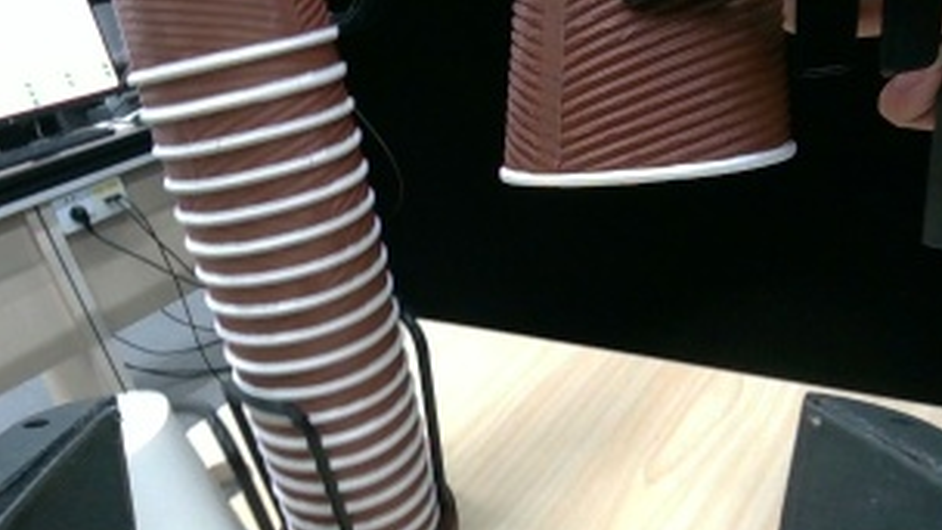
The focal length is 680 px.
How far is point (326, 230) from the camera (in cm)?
27.4
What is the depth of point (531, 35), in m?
0.20
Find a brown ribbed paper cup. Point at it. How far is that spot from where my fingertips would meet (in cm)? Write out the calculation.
Where the fingertips would meet: pixel (459, 411), depth ≈ 11.4 cm
Brown ribbed paper cup: pixel (646, 85), depth ≈ 17.8 cm
Ahead = object depth − fingertip depth = 17.8 − 11.4 = 6.4 cm
Right of the fingertips ≈ 5.5 cm
Down from the fingertips ≈ -8.2 cm
Straight-line distance = √(ahead² + right² + down²) = √(6.4² + 5.5² + (-8.2)²) = 11.8 cm
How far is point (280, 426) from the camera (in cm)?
32.2
